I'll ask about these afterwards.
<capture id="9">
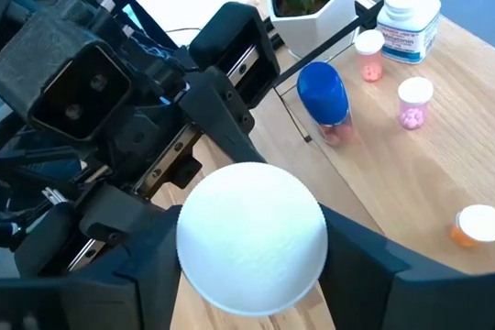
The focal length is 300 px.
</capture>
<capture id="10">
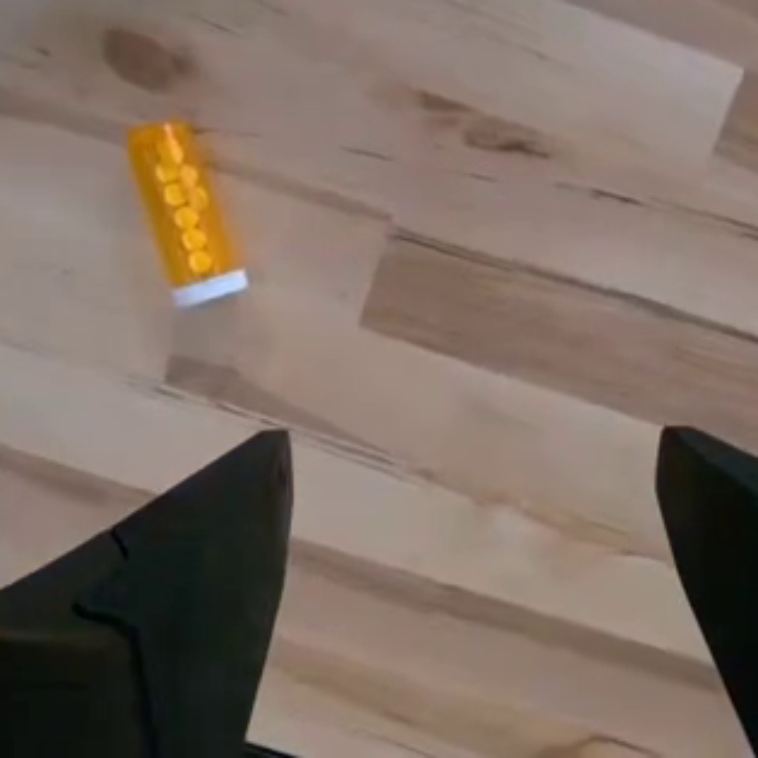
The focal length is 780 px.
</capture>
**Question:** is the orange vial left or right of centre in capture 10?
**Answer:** left

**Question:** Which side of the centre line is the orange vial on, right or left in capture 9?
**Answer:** right

